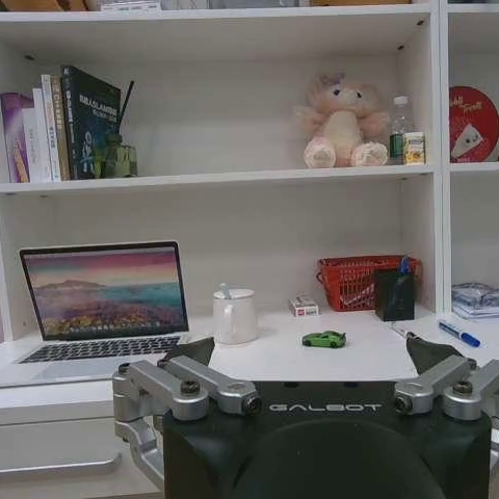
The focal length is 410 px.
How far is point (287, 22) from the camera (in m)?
0.897
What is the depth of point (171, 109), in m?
1.102
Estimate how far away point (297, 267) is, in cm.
116.8
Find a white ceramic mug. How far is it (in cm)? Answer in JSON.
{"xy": [235, 317], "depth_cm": 80.1}
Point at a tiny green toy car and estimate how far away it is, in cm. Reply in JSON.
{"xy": [324, 339], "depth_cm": 76.4}
